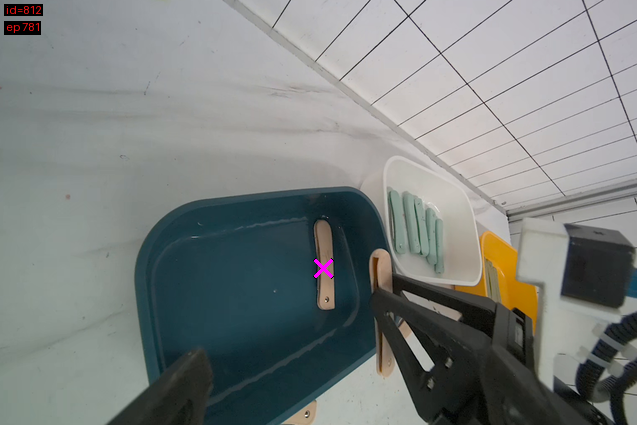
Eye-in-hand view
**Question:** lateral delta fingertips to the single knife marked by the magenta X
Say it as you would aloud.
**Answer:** left: seventeen millimetres

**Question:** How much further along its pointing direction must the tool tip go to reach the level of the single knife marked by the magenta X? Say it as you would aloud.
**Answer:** one hundred ninety-six millimetres

